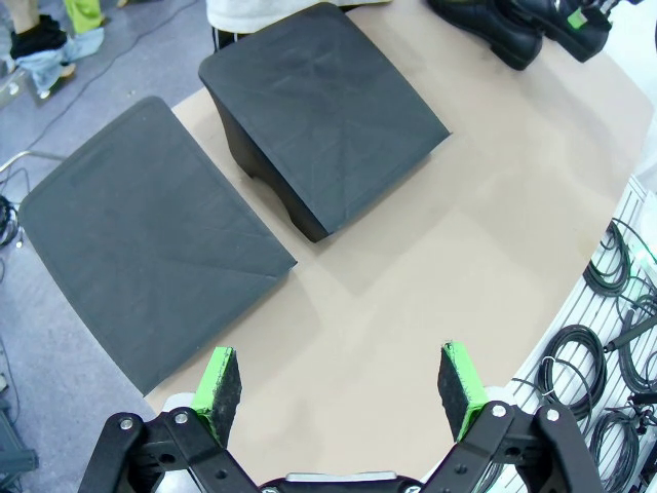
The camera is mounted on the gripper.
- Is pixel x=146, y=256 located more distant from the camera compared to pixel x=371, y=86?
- No.
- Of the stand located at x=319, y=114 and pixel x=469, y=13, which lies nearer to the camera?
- Closer: the stand located at x=319, y=114
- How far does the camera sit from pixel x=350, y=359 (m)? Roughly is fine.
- Maybe 0.41 metres.
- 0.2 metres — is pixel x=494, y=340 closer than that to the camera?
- No.
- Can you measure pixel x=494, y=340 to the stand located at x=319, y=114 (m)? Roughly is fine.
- I get 0.35 metres.
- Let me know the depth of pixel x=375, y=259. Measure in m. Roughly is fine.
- That's 0.45 metres.
